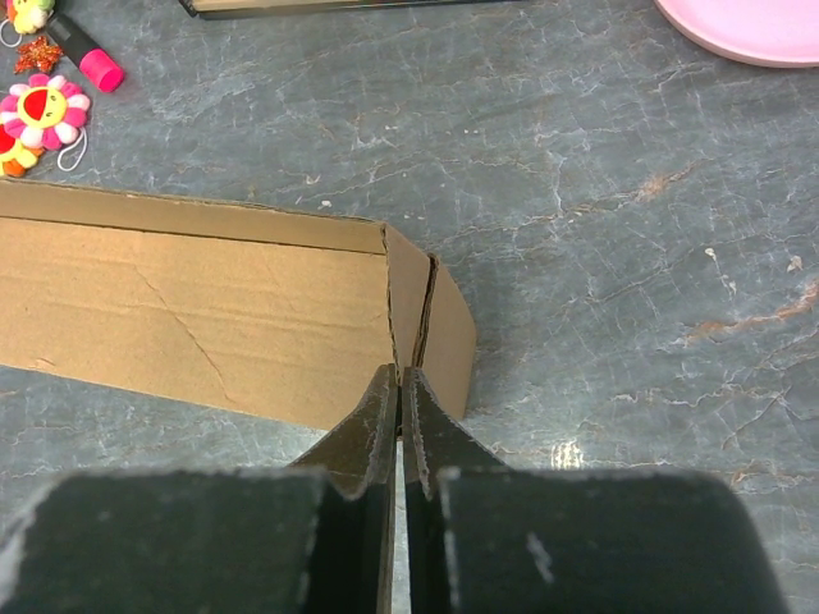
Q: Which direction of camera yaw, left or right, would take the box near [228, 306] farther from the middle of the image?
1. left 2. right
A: 2
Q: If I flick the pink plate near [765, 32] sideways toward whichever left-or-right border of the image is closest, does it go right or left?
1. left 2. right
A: 2
